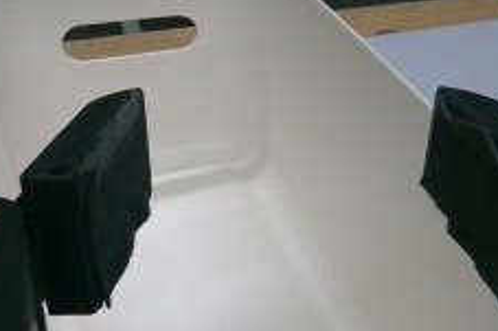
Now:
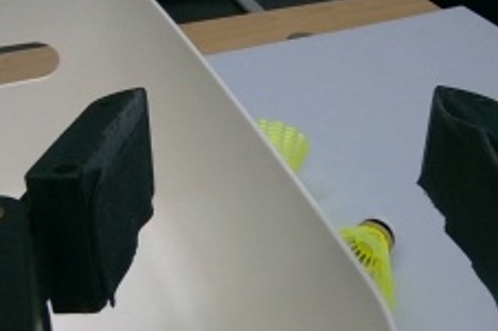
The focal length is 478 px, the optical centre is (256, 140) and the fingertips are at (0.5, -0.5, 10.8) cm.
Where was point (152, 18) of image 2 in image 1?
out of view
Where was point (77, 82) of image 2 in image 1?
[209, 55]
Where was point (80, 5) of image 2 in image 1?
out of view
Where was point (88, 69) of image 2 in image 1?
[221, 43]
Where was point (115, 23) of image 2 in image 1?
[251, 1]
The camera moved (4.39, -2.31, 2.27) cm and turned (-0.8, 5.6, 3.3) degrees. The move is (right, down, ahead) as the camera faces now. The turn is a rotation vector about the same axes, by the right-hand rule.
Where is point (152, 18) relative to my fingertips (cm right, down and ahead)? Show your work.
Same point in image 1: out of view, so can't triangulate
Estimated depth ≈ 24.8 cm
Right of the camera = (x − centre x) × depth ÷ focal length = (152 − 256) × 24.8 ÷ 478 = -5.4 cm
Down from the camera = (y − centre y) × depth ÷ focal length = (18 − 140) × 24.8 ÷ 478 = -6.3 cm
From the fingertips = (right, down, depth) − fingertips = (-5.4, -6.3, 24.8) − (0.5, -0.5, 10.8) = (-5.9, -5.8, 14.0) cm
Between the fingers? no
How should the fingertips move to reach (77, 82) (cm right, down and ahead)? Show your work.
Same point in image 1: (209, 55)
Lens distortion: small
Corrected for the turn = (209, 55) rotated by (0.8, -5.6, -3.3) degrees = (156, 51)
Disparity in x = 156 − 77 = 79 px
Pixels from centre = 156 − 256 = -100 px
Depth = (focal length × move right − pixels from centre × move ahead) ÷ disparity = (478 × 4.39 − (-100) × 2.27) ÷ 79 = (2098.42 − (-227)) ÷ 79 = 2325.42 ÷ 79 = 29.4 cm
Right of the camera = (x − centre x) × depth ÷ focal length = (77 − 256) × 29.4 ÷ 478 = -11.0 cm
Down from the camera = (y − centre y) × depth ÷ focal length = (82 − 140) × 29.4 ÷ 478 = -3.6 cm
From the fingertips = (right, down, depth) − fingertips = (-11.0, -3.6, 29.4) − (0.5, -0.5, 10.8) = (-11.5, -3.1, 18.6) cm
Between the fingers? no
